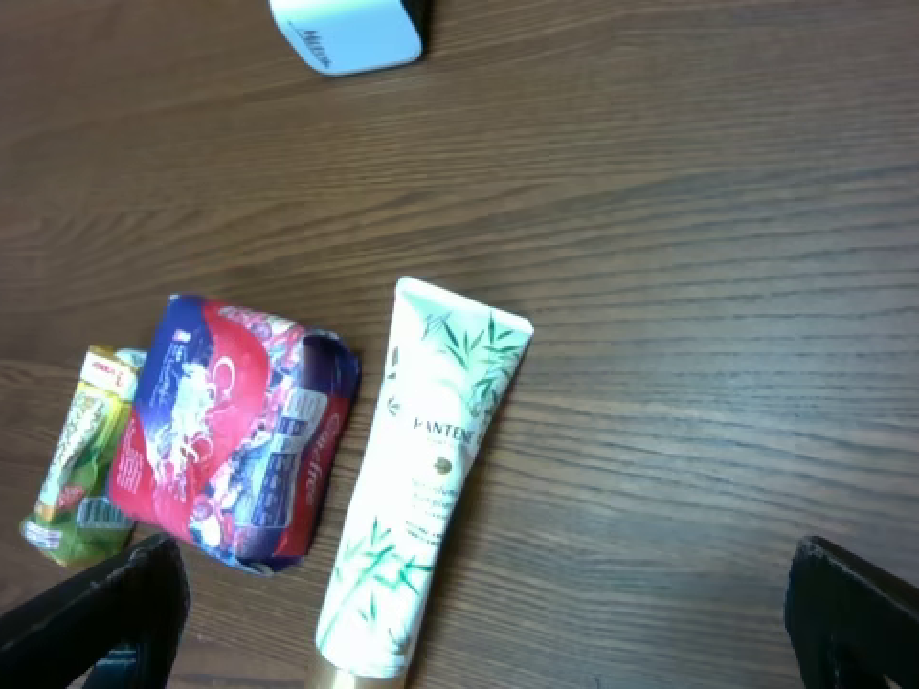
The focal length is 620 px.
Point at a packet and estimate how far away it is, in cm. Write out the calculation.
Pixel: (77, 527)
Edge pixels: (62, 564), (143, 353)
Size in pixels = √((143 - 62)² + (564 - 353)²) = 226 px
Physical size ≈ 13.8 cm
Distance from the camera = focal length × physical size / size in pixels = 620 × 13.8 / 226 = 37.9 cm
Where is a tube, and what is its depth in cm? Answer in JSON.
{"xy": [456, 347], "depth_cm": 30.3}
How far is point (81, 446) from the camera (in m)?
0.375
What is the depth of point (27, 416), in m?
0.481
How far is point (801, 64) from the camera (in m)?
0.311
